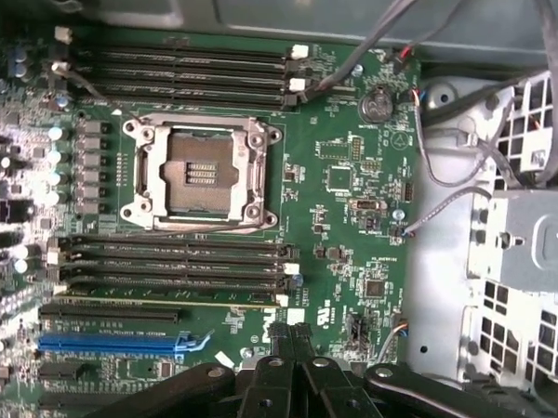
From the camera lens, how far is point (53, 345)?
231mm

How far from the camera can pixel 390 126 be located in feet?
0.821

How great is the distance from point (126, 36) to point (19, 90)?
77mm

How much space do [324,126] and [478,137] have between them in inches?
4.55

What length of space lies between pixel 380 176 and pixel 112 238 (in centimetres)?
18.3

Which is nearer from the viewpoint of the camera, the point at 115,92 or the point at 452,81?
the point at 115,92

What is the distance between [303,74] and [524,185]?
14.4 centimetres

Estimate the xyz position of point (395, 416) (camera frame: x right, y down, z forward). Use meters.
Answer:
(0.030, 0.054, 0.093)

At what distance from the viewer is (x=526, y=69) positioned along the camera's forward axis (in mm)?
268

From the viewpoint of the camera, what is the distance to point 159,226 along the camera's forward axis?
0.240m

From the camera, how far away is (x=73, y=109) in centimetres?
23.5

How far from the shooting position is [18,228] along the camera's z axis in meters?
0.236

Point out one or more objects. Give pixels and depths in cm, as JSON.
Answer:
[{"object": "motherboard", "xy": [347, 204], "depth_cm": 25.0}]

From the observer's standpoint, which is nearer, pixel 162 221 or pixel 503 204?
pixel 503 204

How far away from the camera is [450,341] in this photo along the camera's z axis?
278 mm

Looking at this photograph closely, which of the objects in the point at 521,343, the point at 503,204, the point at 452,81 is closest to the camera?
the point at 503,204

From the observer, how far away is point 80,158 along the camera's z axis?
23.5cm

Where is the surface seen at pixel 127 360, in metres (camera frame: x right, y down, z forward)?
(-0.103, 0.104, 0.244)
